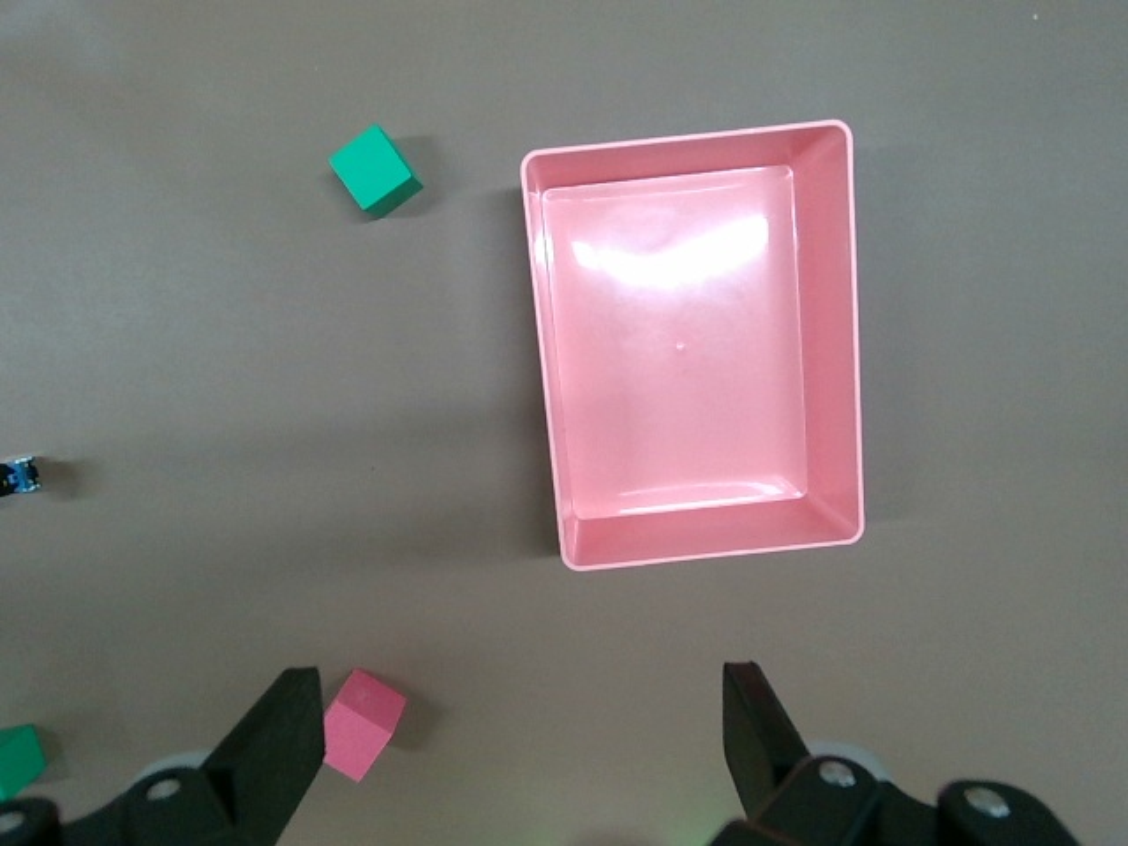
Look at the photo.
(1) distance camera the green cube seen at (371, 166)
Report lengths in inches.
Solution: 21.1 inches
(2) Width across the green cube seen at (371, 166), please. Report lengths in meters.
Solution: 0.050 meters
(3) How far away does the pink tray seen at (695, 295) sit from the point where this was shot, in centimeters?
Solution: 59.9 centimeters
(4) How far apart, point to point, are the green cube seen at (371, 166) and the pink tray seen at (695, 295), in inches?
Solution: 11.4 inches
